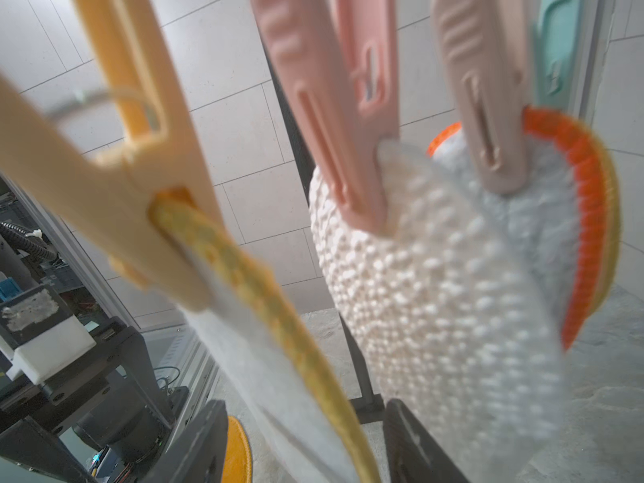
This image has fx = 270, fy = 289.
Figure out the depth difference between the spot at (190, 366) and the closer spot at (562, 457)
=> The distance from the camera to the spot at (190, 366) exceeds that to the spot at (562, 457) by 26 cm.
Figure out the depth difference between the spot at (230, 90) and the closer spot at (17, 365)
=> The distance from the camera to the spot at (230, 90) exceeds that to the spot at (17, 365) by 34 cm.
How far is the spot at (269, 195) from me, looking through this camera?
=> The spot at (269, 195) has a depth from the camera of 59 cm.
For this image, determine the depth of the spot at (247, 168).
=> The distance between the lens and the spot at (247, 168) is 56 cm.
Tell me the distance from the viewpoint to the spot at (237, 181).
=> The range from the camera to the spot at (237, 181) is 58 cm.
